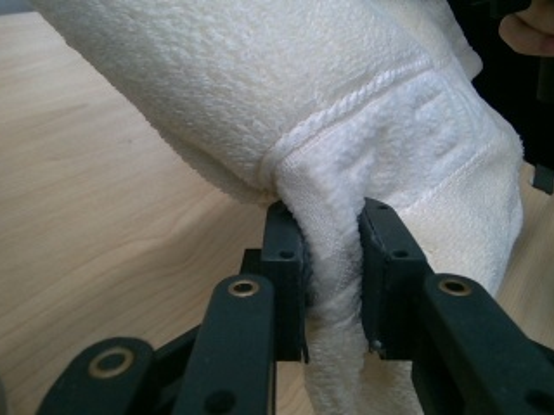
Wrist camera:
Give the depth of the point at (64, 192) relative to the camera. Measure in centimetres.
26.5 cm.
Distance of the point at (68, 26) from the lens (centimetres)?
9.7 cm.
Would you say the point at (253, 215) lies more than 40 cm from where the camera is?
No.
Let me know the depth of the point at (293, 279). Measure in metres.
0.076 m.
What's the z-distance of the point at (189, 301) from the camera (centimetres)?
22.6 cm.
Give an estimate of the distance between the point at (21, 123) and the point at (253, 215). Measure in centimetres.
20.1 cm.
